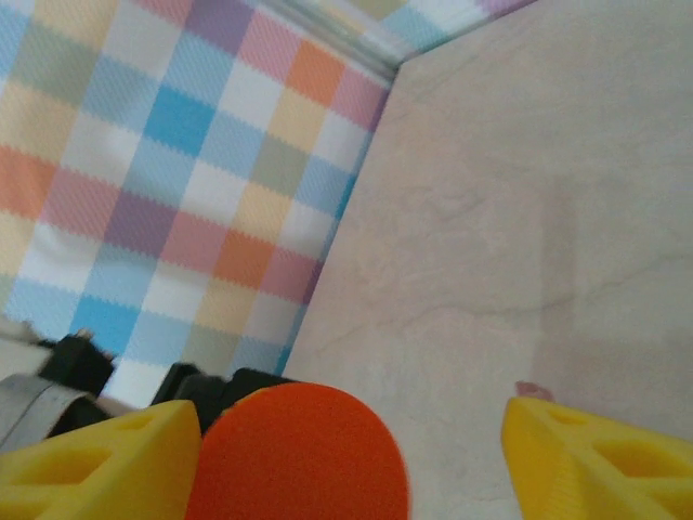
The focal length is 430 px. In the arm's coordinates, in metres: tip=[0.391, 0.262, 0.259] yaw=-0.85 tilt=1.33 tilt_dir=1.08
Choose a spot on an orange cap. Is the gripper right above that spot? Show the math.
Orange cap: at (298, 456)
Going straight down, the gripper lands at: (386, 430)
Gap right in the image ~ -0.015 m
Gap up in the image ~ -0.004 m
Image right, in the arm's axes = (cos(yaw), sin(yaw)) = (cos(-0.85), sin(-0.85)) = (0.660, -0.751)
Image up, in the arm's axes = (-sin(yaw), cos(yaw)) = (0.751, 0.660)
Move = gap right * image right + gap up * image up = -0.015 * (0.660, -0.751) + (-0.004) * (0.751, 0.660) = (-0.013, 0.009) m
Goal = tip + move = (0.391, 0.262) + (-0.013, 0.009) = (0.378, 0.271) m
Length of the move = sqrt((-0.013)**2 + 0.009**2) = 0.016 m
Lined up (within 0.02 m)? 0.016 < 0.02, so yes
